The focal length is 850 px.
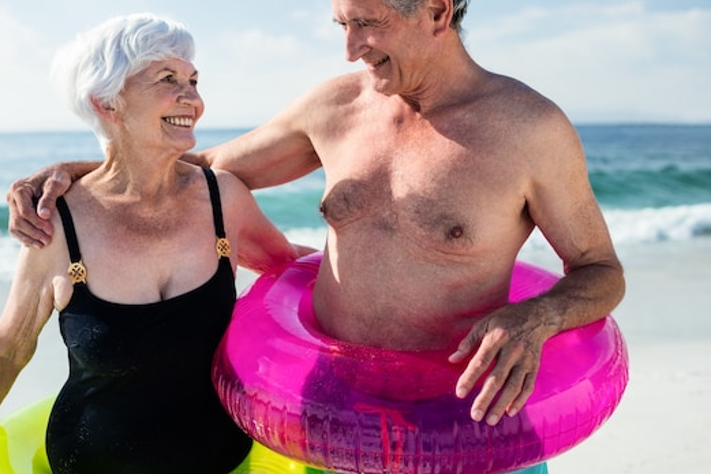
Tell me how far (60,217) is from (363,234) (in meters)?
0.81

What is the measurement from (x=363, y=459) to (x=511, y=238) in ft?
2.40

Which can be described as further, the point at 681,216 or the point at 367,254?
the point at 681,216

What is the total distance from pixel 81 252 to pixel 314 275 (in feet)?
2.45

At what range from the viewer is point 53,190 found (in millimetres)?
2249

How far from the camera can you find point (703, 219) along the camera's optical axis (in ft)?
37.6

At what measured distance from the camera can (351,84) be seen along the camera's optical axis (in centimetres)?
254

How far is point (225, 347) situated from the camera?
2161mm

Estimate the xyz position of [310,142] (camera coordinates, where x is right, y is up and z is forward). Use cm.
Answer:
(-14, 29, 261)

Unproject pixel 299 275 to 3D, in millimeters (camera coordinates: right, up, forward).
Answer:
(-174, -119, 2629)

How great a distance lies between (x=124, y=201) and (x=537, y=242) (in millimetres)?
7520

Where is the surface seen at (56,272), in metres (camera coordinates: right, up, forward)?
(-0.78, -0.09, 2.18)

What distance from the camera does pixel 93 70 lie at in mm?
2169

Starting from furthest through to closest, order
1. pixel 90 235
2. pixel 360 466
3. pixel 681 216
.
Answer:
1. pixel 681 216
2. pixel 90 235
3. pixel 360 466

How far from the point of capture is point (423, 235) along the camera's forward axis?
223 cm

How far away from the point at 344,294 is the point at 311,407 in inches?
19.4

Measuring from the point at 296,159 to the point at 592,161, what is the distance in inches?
707

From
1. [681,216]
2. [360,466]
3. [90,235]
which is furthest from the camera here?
[681,216]

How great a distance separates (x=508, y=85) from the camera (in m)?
2.28

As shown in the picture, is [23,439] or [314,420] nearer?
[314,420]

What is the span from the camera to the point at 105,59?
7.06 ft

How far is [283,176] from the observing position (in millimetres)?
2670

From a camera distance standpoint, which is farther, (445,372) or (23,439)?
(23,439)
